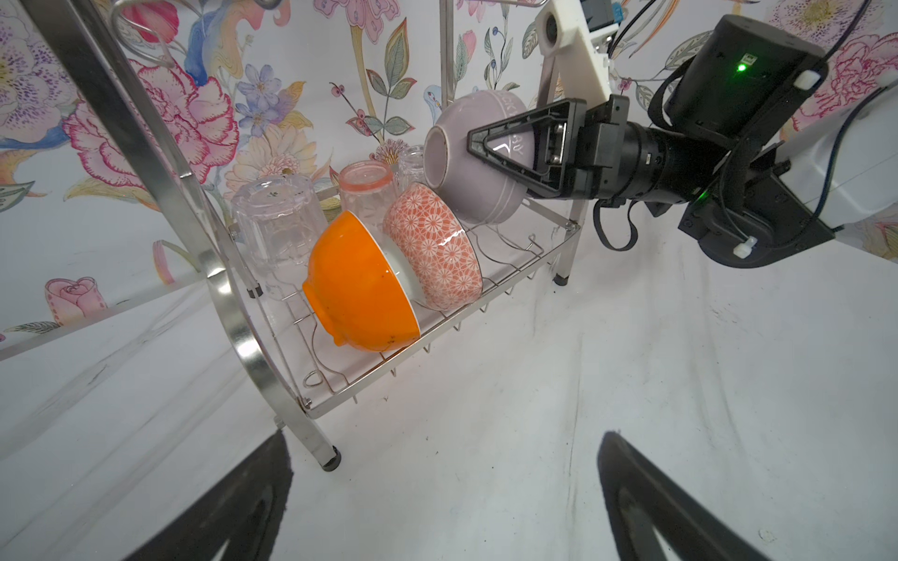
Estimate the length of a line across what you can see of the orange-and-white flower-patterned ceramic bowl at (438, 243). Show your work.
Actual size ≈ 10.1 cm
Opposite edges: (402, 193), (466, 304)
Size in the image = √((466 − 402)² + (304 − 193)²) = 128 px
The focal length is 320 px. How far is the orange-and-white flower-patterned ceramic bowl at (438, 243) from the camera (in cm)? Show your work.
Distance from the camera = focal length × actual size ÷ size in the image = 320 × 10.1 ÷ 128 = 25.2 cm
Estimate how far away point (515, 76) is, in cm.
63.7
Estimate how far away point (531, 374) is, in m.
0.31
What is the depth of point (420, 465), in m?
0.26
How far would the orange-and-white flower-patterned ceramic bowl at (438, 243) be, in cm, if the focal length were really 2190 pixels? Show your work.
Distance from the camera = focal length × actual size ÷ size in the image = 2190 × 10.1 ÷ 128 = 172.8 cm
